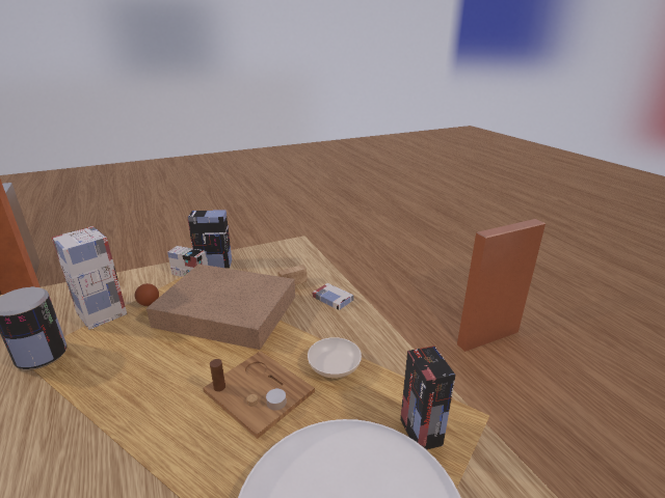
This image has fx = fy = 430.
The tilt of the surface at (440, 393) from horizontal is 90 degrees.
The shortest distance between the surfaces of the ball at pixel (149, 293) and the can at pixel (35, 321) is 13 cm.
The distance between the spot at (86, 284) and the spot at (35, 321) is 10 cm.
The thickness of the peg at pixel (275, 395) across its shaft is 3 cm.
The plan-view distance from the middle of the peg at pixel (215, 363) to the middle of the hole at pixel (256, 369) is 6 cm.
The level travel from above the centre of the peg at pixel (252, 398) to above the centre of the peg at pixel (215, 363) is 6 cm.
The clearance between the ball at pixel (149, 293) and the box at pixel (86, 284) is 2 cm.
